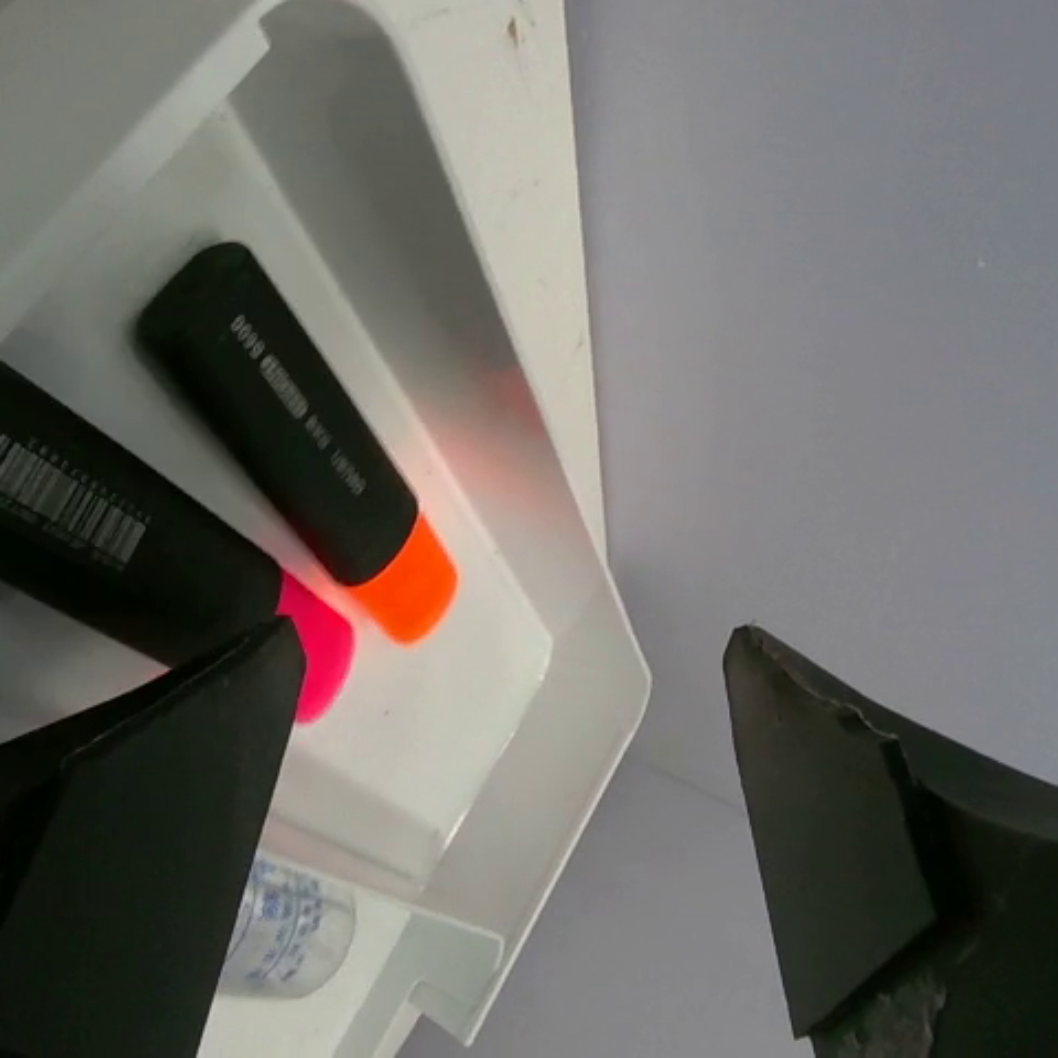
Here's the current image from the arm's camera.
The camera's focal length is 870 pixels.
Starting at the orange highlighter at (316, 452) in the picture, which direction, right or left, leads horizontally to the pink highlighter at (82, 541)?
left
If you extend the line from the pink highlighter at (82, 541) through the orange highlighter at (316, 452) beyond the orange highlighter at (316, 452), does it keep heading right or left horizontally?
right
